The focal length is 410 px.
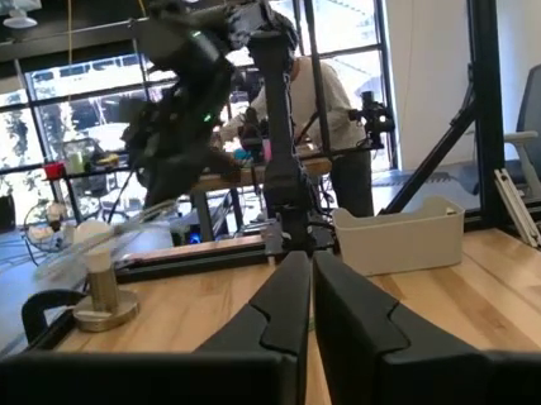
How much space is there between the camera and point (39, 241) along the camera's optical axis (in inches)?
156.82

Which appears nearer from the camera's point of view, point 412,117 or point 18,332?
point 18,332

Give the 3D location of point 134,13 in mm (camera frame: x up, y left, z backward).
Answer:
(1941, 1389, -4193)

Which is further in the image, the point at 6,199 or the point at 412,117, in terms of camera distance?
the point at 6,199

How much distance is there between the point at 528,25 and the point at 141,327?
3.831m

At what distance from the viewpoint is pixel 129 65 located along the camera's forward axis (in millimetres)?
4244

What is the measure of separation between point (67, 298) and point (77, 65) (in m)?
4.256

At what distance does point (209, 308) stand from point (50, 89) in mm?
4476

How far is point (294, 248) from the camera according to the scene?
76.4cm

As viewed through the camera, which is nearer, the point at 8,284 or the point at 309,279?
the point at 309,279

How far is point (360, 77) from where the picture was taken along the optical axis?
3.965m

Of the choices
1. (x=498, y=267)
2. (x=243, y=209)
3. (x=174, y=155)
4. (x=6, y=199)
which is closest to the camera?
(x=174, y=155)

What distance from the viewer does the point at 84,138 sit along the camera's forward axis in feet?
14.196

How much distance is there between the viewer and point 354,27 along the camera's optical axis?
3.906 meters

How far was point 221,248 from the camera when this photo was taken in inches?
33.45

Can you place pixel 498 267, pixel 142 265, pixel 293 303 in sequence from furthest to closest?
pixel 142 265 > pixel 498 267 > pixel 293 303

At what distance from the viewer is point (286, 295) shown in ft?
0.257

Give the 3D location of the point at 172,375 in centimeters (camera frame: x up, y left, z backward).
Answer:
(-1.5, 0.8, -3.6)

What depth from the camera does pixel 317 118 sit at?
80.69 inches

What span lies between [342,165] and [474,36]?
1.429 metres

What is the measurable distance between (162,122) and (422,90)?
370.5 cm

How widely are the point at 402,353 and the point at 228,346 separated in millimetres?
25

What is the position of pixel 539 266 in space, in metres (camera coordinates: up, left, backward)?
(-0.090, -0.380, -0.573)
